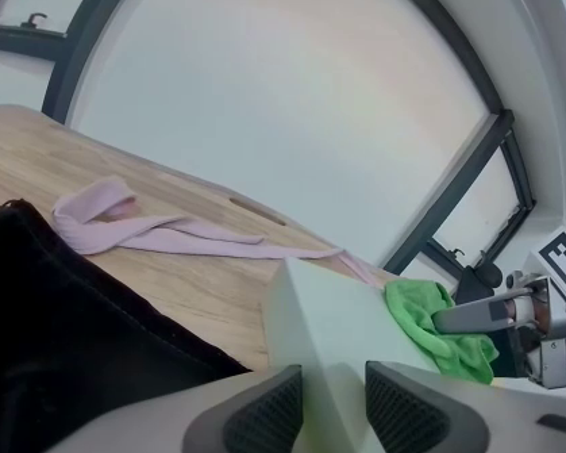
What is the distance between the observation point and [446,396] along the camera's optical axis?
0.04 m

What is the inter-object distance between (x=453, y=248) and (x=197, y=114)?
1.46 meters

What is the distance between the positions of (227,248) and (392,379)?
0.22m

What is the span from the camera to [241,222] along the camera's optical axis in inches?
13.22

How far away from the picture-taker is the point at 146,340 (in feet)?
0.32

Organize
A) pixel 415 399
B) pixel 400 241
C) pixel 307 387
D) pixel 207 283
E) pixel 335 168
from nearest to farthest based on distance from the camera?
pixel 415 399
pixel 307 387
pixel 207 283
pixel 335 168
pixel 400 241

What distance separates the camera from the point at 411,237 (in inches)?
35.96

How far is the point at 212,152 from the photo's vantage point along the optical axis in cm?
74.1

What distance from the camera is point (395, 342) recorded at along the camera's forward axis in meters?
0.13

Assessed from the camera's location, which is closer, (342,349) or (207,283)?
(342,349)

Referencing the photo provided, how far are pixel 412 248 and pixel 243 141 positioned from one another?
89.8 cm

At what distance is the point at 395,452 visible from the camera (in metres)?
0.05

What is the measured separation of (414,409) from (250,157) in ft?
2.62

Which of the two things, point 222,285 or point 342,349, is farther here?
point 222,285

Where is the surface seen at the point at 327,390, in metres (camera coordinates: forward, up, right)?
(0.082, -0.083, 0.019)

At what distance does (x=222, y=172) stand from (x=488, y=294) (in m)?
1.62

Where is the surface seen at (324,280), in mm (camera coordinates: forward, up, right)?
(167, -46, 35)

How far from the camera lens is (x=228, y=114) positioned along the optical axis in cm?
69.5

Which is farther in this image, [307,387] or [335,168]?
[335,168]

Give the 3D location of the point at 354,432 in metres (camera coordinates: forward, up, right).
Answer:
(0.071, -0.110, 0.033)

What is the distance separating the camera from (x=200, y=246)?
221mm

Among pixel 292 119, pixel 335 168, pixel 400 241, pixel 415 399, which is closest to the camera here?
pixel 415 399

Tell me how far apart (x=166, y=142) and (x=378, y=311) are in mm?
836
